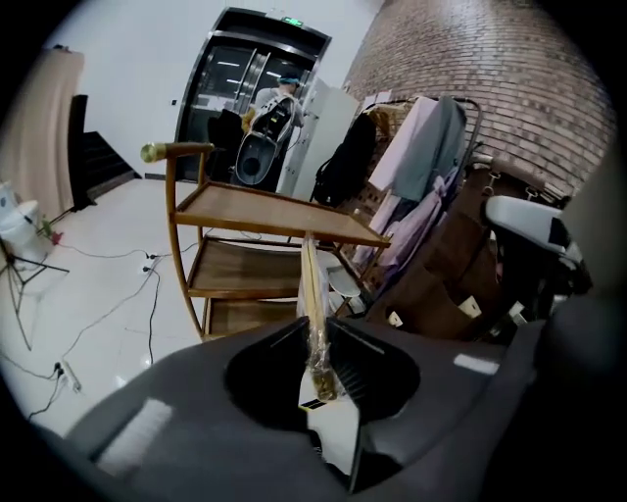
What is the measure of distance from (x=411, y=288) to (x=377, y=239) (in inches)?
8.60

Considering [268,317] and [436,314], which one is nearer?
[436,314]

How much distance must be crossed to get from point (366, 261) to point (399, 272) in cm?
23.6

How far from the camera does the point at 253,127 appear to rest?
100.7cm

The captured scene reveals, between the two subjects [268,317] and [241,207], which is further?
[268,317]

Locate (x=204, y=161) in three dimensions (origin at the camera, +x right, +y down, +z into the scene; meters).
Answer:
(-0.344, -0.277, 0.361)

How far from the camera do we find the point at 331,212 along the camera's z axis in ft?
2.166

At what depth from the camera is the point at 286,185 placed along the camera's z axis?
7.316 feet

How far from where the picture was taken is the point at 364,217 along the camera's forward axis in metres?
1.310

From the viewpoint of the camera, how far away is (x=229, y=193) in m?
0.426

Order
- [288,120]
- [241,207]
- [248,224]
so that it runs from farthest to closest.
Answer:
[288,120]
[241,207]
[248,224]

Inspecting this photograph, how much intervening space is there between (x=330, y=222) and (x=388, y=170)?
1.149ft

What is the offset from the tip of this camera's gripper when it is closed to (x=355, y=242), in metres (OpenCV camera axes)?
(0.118, -0.074, 0.332)

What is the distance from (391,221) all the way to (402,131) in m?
0.426

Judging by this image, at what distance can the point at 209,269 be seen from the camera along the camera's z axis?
428mm

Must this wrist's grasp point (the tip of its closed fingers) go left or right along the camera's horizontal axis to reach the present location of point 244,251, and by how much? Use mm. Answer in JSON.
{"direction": "left", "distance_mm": 300}

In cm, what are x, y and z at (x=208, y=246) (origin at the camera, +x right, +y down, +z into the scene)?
(-41.6, -1.1, 51.0)

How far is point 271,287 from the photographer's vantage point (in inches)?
18.74

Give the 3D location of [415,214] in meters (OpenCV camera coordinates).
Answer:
(0.434, -0.150, 0.550)

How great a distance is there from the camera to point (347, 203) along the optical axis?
1.546 metres

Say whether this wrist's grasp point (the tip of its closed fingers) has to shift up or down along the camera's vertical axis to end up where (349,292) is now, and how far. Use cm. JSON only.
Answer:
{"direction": "down", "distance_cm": 10.0}

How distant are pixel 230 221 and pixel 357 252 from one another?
70.1cm

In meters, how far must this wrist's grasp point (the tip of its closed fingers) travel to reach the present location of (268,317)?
0.788

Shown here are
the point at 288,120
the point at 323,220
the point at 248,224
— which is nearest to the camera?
the point at 248,224

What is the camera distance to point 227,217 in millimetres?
278

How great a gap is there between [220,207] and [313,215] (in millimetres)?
308

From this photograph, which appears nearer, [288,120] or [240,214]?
[240,214]
